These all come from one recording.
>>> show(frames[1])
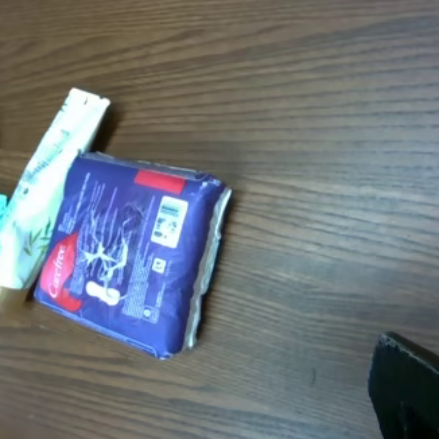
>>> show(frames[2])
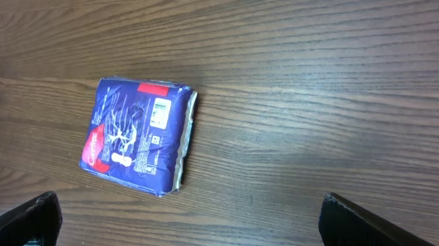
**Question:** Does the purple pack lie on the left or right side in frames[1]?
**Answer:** Left

